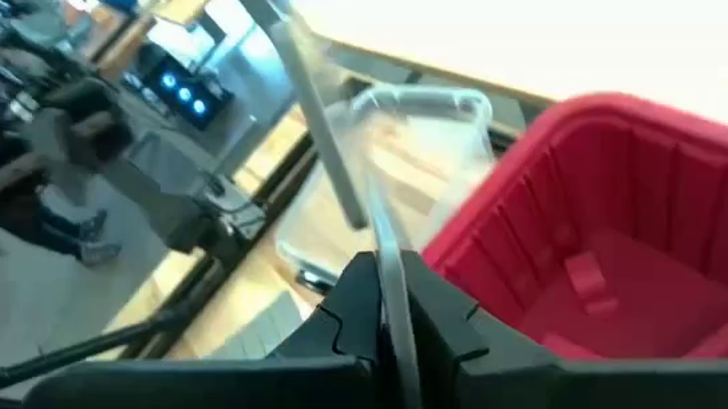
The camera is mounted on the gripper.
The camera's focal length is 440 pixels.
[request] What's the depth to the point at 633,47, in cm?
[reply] 54
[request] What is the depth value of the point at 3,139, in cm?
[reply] 29
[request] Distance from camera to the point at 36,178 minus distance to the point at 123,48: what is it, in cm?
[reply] -159
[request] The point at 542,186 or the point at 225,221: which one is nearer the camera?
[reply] point at 542,186
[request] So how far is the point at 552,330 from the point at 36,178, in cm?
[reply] 48
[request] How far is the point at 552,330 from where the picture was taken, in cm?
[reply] 46
